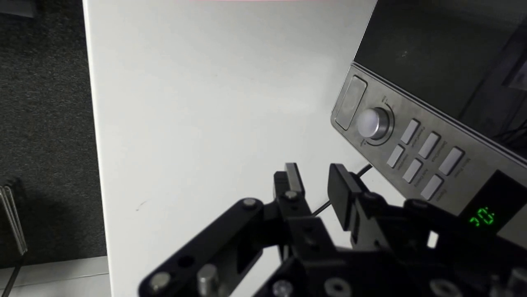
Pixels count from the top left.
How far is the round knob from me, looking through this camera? about 0.279 m
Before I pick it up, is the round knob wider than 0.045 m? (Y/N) N
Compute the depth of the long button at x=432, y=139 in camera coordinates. about 0.233 m
